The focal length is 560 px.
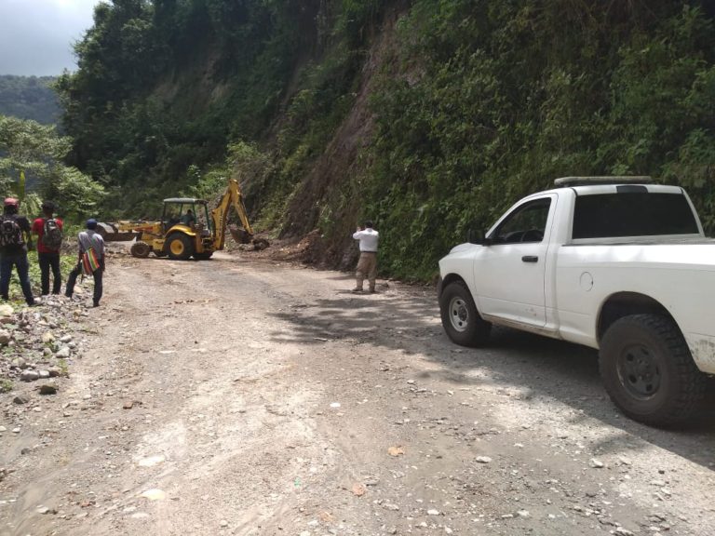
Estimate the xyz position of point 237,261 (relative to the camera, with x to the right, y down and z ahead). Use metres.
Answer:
(-4.36, -0.22, 20.27)

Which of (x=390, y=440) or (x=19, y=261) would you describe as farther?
(x=19, y=261)

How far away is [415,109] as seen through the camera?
16.1 metres

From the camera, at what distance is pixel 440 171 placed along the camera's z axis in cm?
1447

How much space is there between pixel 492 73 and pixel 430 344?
9129 mm

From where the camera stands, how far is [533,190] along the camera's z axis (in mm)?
11508

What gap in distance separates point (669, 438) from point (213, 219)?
19599mm

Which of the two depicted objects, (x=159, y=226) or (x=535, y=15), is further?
(x=159, y=226)

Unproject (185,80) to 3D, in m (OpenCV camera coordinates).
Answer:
(-15.55, -16.98, 50.31)

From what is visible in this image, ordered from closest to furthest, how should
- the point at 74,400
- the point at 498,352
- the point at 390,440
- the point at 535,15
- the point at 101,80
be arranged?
1. the point at 390,440
2. the point at 74,400
3. the point at 498,352
4. the point at 535,15
5. the point at 101,80

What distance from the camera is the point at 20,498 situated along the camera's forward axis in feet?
12.2

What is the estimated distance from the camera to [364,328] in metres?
8.63

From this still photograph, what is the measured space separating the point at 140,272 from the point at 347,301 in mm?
8738

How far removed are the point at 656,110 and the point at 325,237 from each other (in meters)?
11.7

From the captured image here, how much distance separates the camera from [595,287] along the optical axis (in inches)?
188

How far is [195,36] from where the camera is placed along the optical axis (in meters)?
49.6

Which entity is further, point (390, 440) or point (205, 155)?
point (205, 155)

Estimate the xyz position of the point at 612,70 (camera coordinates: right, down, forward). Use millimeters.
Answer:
(5025, -3905, 10969)

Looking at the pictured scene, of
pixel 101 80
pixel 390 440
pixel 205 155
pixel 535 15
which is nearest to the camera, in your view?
pixel 390 440

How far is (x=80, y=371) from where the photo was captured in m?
6.46

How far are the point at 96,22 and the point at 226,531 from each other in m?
63.2

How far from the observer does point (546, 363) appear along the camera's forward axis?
6305mm

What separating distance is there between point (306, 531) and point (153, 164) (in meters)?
46.6
